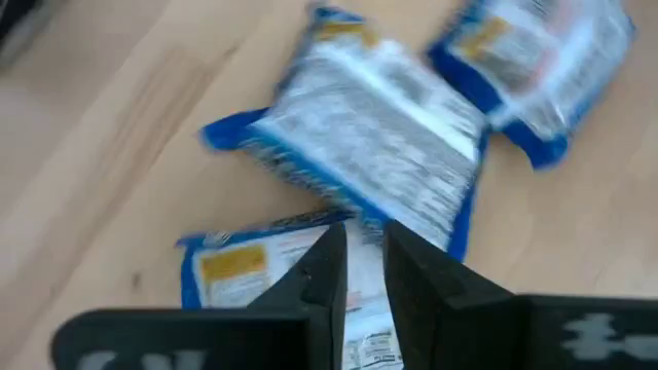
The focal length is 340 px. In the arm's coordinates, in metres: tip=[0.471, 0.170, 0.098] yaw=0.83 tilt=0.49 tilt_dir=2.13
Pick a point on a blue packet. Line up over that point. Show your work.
Blue packet: pixel (528, 54)
Spot straight below the gripper: (321, 232)
Gap right in the picture: about 0.123 m
Gap up in the picture: about 0.108 m
Picture right, in the arm's axes = (cos(yaw), sin(yaw)) = (cos(0.83), sin(0.83)) = (0.675, 0.738)
Picture up, in the arm's axes = (-sin(yaw), cos(yaw)) = (-0.738, 0.675)
Move = gap right * picture right + gap up * picture up = 0.123 * (0.675, 0.738) + 0.108 * (-0.738, 0.675) = (0.003, 0.164) m
Goal = tip + move = (0.471, 0.170) + (0.003, 0.164) = (0.474, 0.334) m
Length of the move = sqrt(0.003^2 + 0.164^2) = 0.164 m
Already lined up (within 0.02 m)? 0.164 >= 0.02, so no
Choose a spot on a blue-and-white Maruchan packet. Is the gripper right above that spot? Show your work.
Blue-and-white Maruchan packet: pixel (368, 132)
Spot straight below the gripper: (321, 232)
Gap right in the picture: about 0.020 m
Gap up in the picture: about 0.055 m
Picture right, in the arm's axes = (cos(yaw), sin(yaw)) = (cos(0.83), sin(0.83)) = (0.675, 0.738)
Picture up, in the arm's axes = (-sin(yaw), cos(yaw)) = (-0.738, 0.675)
Move = gap right * picture right + gap up * picture up = 0.020 * (0.675, 0.738) + 0.055 * (-0.738, 0.675) = (-0.027, 0.052) m
Goal = tip + move = (0.471, 0.170) + (-0.027, 0.052) = (0.444, 0.222) m
Length of the move = sqrt((-0.027)^2 + 0.052^2) = 0.059 m
Lined up (within 0.02 m)? 0.059 >= 0.02, so no
